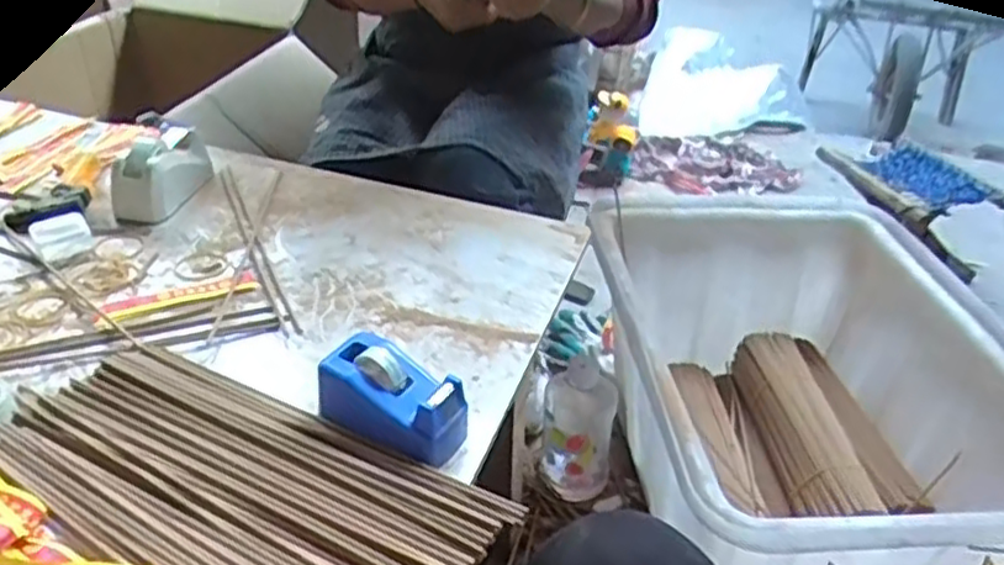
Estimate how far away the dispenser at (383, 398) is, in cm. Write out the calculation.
Opposite edges: (318, 365), (467, 433)
True size ≈ 11.3 cm
Apparent size = √((467 - 318)² + (433 - 365)²) = 164 px
Focal length ≈ 810 px
Distance = focal length · true size / apparent size = 810 · 11.3 / 164 = 55.8 cm
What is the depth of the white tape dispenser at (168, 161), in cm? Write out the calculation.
Opposite edges: (152, 111), (152, 225)
True size ≈ 11.4 cm
Apparent size = 225 - 111 = 114 px
Distance = focal length · true size / apparent size = 810 · 11.4 / 114 = 81.0 cm
